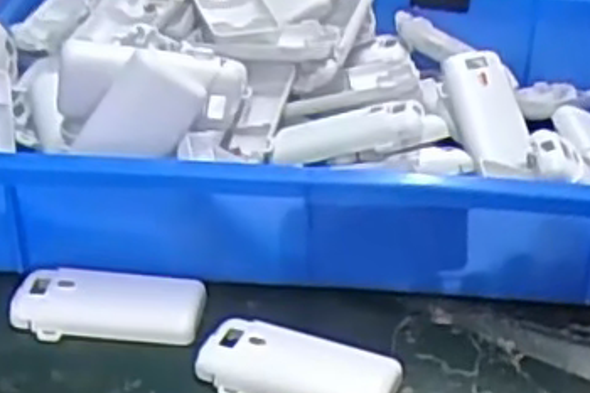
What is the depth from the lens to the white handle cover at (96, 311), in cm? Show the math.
Edges: (9, 305), (204, 310)
Real span across the view ≈ 10.0 cm
Span in the image = √((204 - 9)² + (310 - 305)²) = 195 px
Focal length ≈ 980 px
Distance from the camera = focal length × real span / span in the image = 980 × 10.0 / 195 = 50.3 cm
